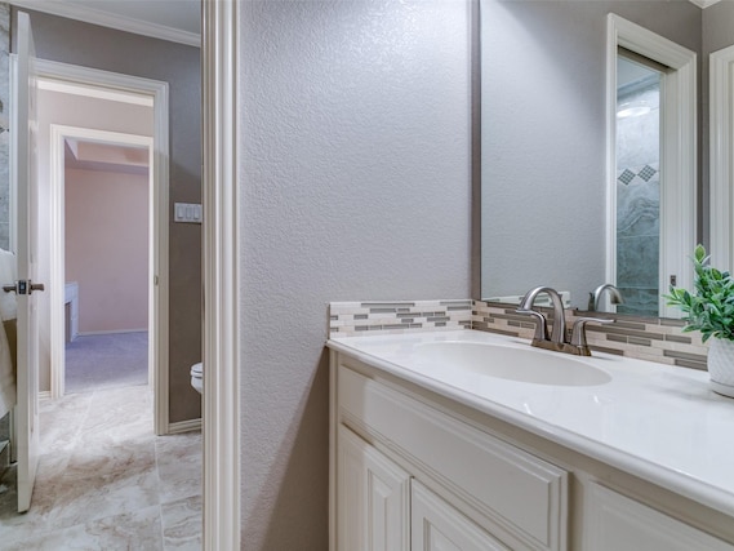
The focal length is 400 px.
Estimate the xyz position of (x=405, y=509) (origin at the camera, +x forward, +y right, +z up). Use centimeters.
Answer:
(81, 8, -47)

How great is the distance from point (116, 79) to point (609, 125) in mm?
2368

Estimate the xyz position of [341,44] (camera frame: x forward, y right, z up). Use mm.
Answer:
(1150, -76, 665)

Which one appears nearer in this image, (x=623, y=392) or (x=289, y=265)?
(x=623, y=392)

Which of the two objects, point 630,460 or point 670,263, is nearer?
point 630,460

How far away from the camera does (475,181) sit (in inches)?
53.9

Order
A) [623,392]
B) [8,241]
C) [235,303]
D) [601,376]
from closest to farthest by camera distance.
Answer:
1. [623,392]
2. [601,376]
3. [235,303]
4. [8,241]

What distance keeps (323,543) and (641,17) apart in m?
1.59

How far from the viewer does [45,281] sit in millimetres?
2639

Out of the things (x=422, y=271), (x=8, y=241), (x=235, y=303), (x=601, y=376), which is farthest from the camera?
(x=8, y=241)

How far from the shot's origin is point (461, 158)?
1.35 m

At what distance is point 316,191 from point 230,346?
477mm

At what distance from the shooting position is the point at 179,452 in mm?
2018

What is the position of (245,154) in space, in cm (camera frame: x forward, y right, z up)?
(103, -32, 32)

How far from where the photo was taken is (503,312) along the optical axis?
49.3 inches

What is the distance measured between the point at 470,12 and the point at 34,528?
93.8 inches

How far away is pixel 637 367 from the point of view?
873mm

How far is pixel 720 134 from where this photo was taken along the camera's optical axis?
32.4 inches

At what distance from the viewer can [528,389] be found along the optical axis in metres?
0.68

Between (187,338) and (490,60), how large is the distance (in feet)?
6.70

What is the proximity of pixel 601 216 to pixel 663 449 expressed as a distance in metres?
0.75

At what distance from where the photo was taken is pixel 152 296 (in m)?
2.41

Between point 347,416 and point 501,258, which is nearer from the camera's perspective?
point 347,416
